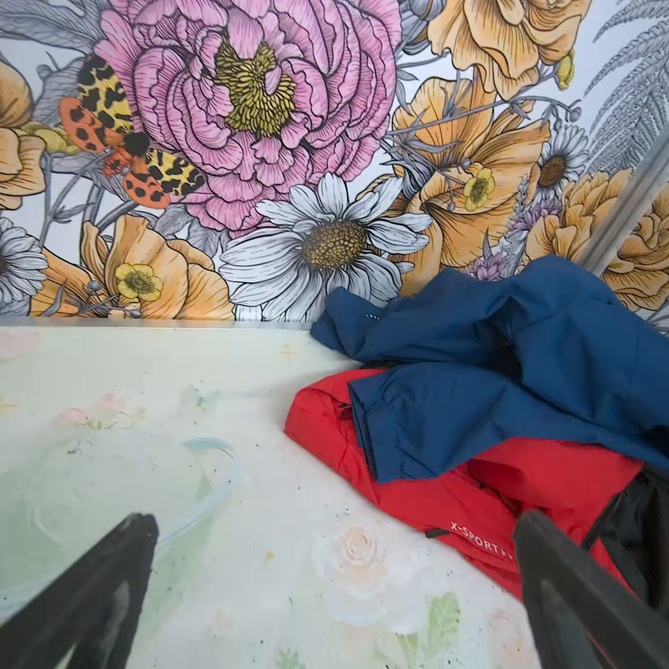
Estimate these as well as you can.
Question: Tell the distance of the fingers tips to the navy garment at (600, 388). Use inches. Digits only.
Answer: 13.5

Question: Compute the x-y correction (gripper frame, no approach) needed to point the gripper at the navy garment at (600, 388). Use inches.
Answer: right by 9.5, down by 4.5

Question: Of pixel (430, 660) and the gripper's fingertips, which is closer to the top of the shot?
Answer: the gripper's fingertips

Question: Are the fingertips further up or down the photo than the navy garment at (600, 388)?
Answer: down

